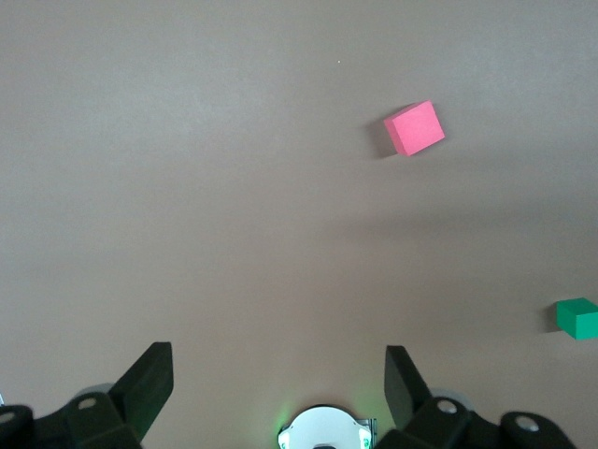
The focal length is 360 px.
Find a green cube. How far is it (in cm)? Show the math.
Position in the image: (576, 313)
Opposite edges: (577, 298), (577, 339)
Apparent span = 339 - 298 = 41 px
Real span ≈ 7.3 cm
Depth = focal length × real span / apparent span = 360 × 7.3 / 41 = 64.1 cm
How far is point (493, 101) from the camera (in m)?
0.57
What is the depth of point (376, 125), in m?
0.58
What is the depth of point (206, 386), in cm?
71.5
